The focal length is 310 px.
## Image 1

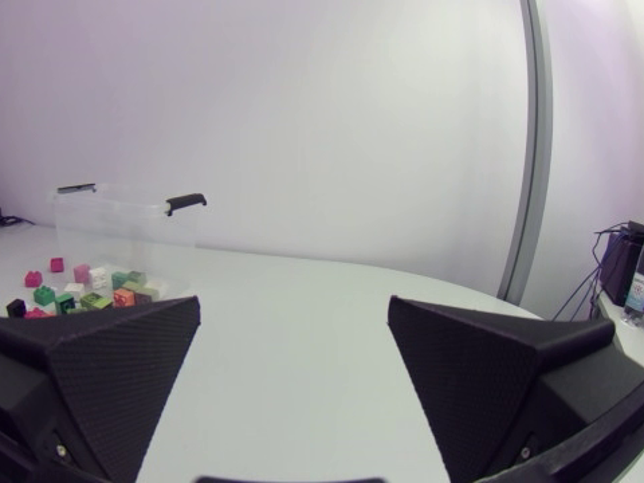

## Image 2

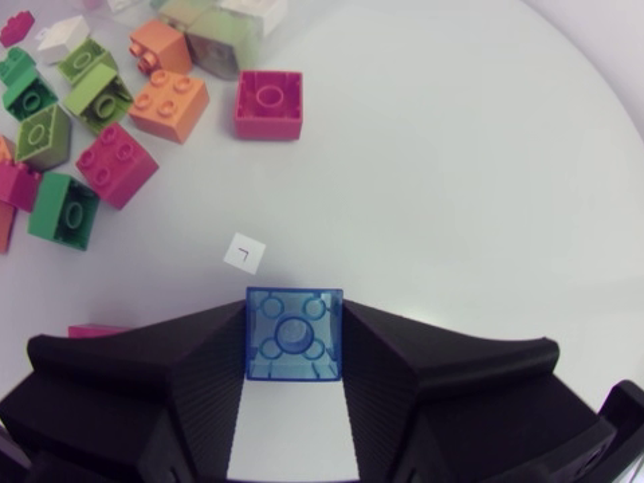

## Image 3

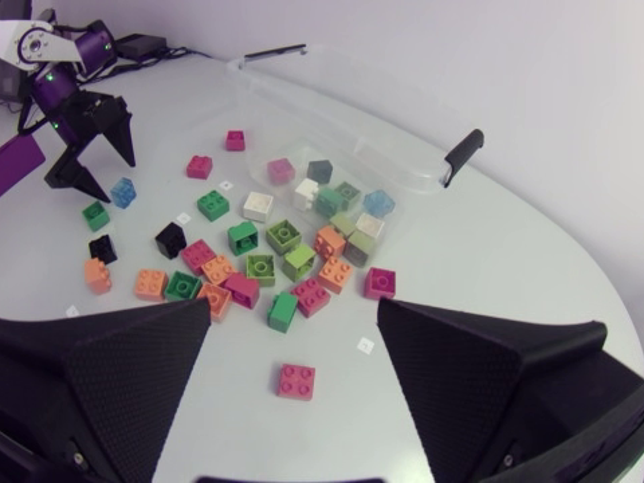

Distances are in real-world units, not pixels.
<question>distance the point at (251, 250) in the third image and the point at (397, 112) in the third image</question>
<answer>26.8 centimeters.</answer>
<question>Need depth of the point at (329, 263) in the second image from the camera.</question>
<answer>14.4 centimeters.</answer>
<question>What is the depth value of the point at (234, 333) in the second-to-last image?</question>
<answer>7.8 centimeters.</answer>
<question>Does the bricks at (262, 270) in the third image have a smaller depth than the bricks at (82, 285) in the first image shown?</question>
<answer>Yes.</answer>
